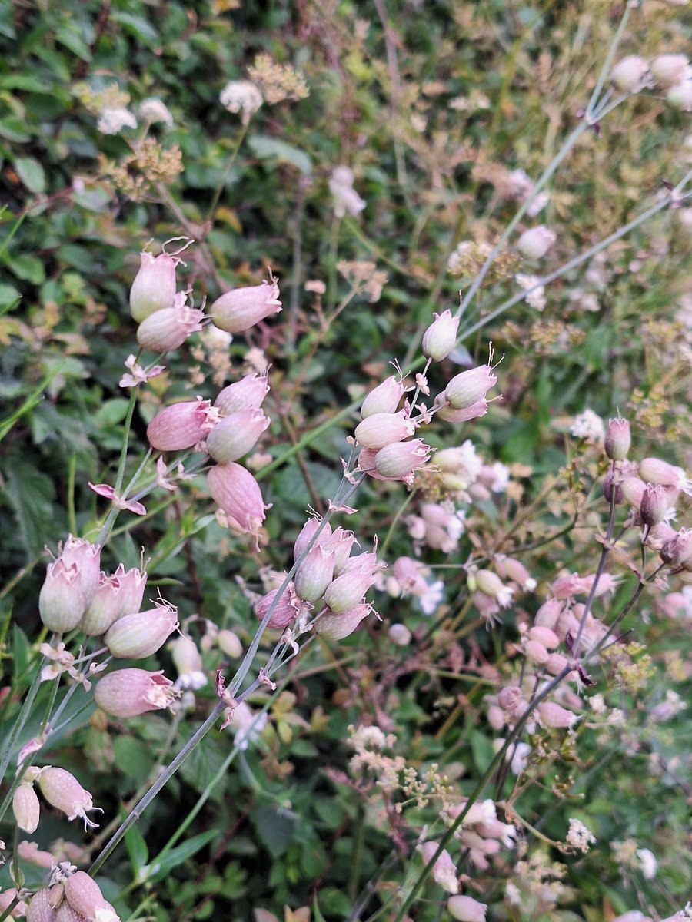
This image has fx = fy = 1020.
the pink inflated seed pod seen at (134, 692) or the green leaf seen at (177, 856) farther away	The green leaf
